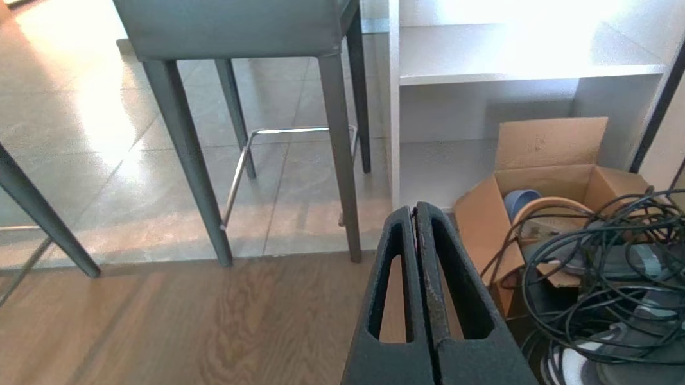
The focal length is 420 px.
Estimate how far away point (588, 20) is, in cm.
102.2
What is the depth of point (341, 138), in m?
0.841
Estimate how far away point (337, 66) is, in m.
0.749
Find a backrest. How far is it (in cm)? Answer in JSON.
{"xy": [180, 29], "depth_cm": 70.4}
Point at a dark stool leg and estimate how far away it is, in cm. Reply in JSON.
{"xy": [160, 69], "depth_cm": 75.6}
